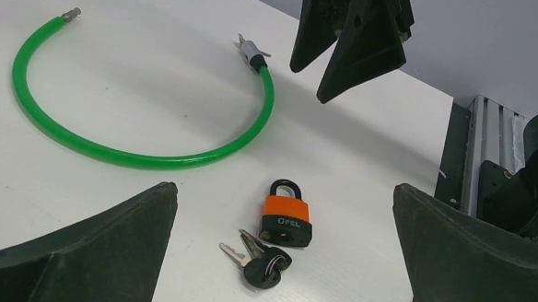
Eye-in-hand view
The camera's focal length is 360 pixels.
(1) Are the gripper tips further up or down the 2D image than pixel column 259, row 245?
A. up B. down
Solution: A
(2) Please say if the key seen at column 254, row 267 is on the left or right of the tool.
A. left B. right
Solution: A
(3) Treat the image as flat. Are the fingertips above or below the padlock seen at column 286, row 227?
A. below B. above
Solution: B
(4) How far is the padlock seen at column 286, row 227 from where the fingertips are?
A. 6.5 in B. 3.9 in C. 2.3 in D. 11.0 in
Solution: A
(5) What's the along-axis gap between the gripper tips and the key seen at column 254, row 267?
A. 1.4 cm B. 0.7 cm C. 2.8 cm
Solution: C
